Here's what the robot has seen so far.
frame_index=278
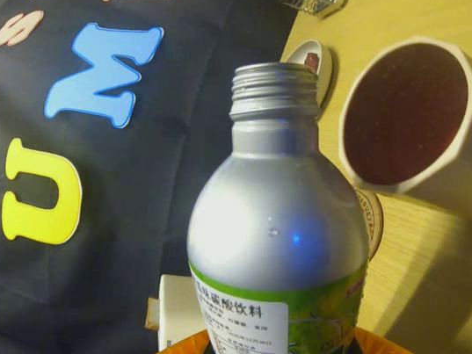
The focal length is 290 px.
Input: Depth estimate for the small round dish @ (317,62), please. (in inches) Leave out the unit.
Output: 16.4
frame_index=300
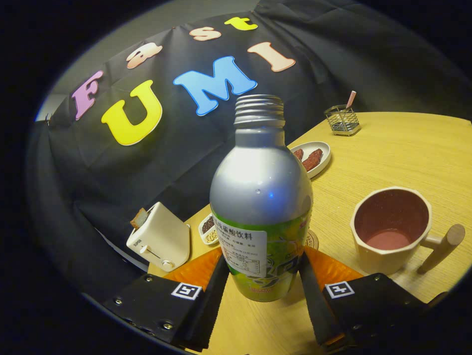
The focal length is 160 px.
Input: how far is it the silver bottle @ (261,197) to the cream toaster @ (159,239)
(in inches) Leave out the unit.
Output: 13.6
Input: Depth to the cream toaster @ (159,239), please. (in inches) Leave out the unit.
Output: 12.6
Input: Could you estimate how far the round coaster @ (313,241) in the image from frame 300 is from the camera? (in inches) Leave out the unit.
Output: 8.6
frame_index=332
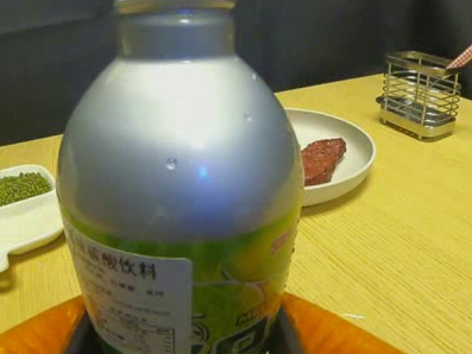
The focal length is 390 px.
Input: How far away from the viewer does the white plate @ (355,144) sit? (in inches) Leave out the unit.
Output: 15.8
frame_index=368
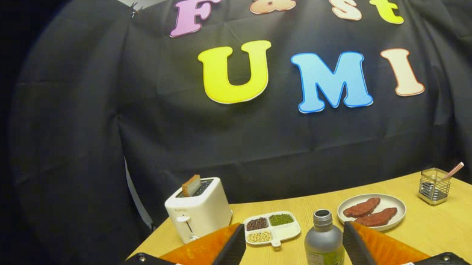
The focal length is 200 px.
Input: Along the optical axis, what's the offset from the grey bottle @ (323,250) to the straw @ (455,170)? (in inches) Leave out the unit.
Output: 3.1
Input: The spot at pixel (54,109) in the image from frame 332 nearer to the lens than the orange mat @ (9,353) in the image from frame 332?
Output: No.
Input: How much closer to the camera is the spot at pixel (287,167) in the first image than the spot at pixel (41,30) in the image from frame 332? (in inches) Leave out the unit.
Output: 15.4
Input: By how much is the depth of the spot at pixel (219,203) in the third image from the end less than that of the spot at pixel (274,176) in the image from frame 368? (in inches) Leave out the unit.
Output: 25.5
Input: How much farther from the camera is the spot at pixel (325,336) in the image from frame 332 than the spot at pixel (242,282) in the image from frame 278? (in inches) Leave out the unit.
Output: 1.5
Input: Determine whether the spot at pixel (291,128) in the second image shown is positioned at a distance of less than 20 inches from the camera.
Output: No.
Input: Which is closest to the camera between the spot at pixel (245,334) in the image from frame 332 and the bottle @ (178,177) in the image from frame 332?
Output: bottle @ (178,177) in the image from frame 332
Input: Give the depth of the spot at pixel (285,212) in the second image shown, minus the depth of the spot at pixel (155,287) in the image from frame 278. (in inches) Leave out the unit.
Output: -25.3
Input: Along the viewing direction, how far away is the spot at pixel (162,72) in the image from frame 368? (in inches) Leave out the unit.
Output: 31.8
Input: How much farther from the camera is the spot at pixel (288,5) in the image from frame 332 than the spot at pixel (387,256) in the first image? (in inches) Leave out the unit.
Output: 19.3
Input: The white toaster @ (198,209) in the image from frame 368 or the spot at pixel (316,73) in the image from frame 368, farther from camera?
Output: spot at pixel (316,73) in the image from frame 368
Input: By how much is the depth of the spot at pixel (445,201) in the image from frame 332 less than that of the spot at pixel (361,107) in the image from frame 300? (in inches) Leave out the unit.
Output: 12.2
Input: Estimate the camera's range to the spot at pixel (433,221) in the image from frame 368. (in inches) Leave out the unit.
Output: 9.7
